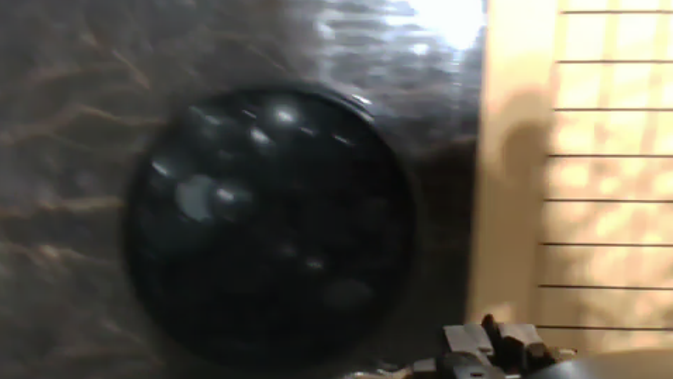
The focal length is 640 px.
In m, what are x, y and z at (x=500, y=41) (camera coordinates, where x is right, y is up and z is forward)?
(0.079, 0.071, 0.302)

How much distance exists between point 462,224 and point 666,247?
10.4cm

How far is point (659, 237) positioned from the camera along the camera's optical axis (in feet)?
1.030

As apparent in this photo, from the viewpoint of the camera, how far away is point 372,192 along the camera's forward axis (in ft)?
0.896

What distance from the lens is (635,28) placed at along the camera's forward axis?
29.6 cm

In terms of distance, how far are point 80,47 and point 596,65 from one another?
248 mm

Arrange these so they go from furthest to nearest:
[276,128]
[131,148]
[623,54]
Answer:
[131,148] → [623,54] → [276,128]

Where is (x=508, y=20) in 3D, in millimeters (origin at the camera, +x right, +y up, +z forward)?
(82, 80, 300)

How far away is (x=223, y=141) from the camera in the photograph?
27.1 cm

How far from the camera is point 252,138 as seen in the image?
27.2 cm

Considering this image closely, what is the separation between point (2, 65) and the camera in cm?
32.2

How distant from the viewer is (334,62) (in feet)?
1.018

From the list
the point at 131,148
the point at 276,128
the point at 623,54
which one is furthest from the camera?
the point at 131,148

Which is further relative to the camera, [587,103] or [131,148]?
[131,148]

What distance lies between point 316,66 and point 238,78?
0.125 ft

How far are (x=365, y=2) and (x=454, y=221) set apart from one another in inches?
4.57

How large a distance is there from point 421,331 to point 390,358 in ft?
0.073

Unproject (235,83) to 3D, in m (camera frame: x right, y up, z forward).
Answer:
(-0.049, 0.051, 0.316)

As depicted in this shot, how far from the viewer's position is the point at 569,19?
298 mm

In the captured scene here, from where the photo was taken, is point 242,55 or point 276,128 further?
point 242,55

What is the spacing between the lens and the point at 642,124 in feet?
0.999

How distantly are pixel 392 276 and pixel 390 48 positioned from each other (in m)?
0.110

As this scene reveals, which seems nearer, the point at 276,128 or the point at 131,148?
the point at 276,128
